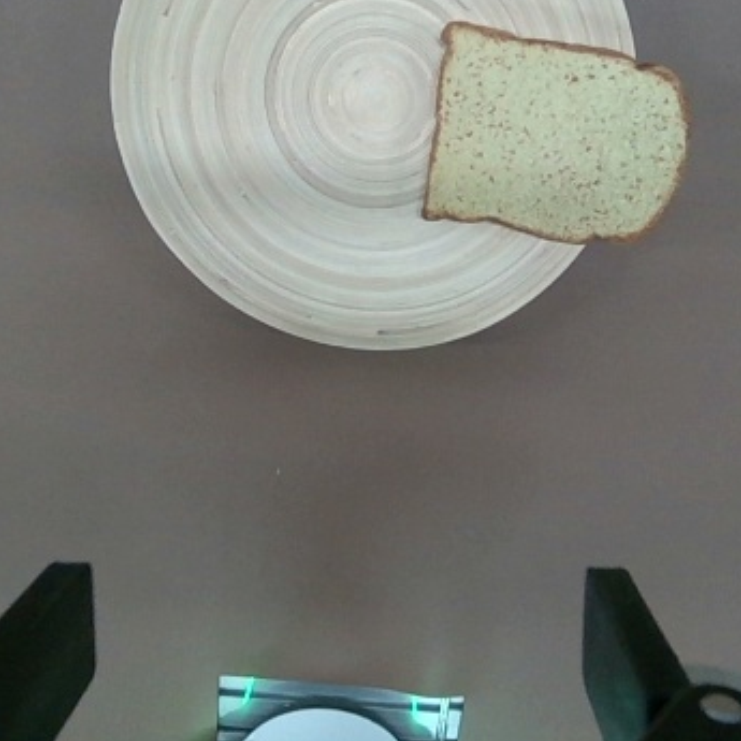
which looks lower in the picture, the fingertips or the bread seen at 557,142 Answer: the fingertips
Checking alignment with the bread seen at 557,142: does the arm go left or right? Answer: right
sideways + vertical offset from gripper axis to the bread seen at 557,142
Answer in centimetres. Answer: right by 10.1 cm, up by 10.6 cm
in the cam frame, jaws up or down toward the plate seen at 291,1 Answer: up
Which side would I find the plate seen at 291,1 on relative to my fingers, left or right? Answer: left
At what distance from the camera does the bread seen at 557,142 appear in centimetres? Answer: 47.0 cm
